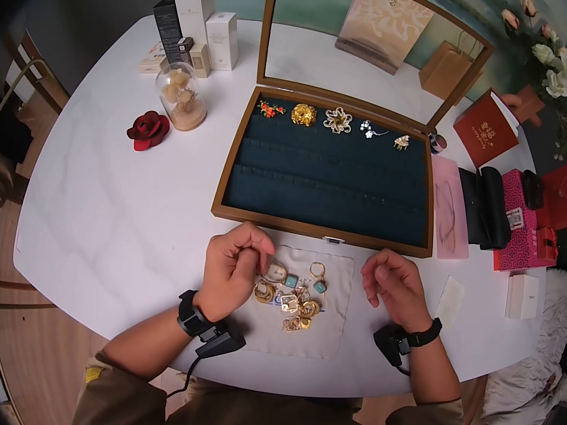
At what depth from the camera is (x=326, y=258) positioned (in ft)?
1.113

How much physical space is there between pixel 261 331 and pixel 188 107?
0.378 metres

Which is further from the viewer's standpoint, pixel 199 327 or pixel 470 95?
pixel 470 95

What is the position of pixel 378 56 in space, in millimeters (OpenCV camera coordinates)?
(227, -397, 453)

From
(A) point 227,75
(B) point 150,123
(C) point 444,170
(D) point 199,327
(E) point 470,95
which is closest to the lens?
(D) point 199,327

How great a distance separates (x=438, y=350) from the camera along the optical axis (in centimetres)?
24.7

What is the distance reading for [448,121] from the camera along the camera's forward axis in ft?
1.513

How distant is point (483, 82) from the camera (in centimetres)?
41.5

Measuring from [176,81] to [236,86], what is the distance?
16.3cm

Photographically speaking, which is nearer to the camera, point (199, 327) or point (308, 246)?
point (199, 327)

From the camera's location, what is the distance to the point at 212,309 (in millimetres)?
245

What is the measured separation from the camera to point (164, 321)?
25.4 centimetres

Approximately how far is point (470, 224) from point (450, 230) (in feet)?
0.197

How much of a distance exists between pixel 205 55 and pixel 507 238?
0.712 metres

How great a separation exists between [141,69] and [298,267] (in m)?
0.558

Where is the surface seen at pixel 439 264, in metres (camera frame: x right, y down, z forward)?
(0.288, 0.095, 0.354)

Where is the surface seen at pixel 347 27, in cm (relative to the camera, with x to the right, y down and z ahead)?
(14.0, -45.2, 41.6)

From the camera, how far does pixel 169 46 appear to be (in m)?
0.346

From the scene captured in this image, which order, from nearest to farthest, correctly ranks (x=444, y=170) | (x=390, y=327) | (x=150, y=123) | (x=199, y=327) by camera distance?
(x=199, y=327) < (x=390, y=327) < (x=150, y=123) < (x=444, y=170)

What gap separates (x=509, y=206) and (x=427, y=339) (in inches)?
13.88

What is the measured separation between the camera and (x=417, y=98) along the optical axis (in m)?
0.461

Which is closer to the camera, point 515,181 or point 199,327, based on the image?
point 199,327

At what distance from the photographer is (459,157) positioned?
0.427 metres
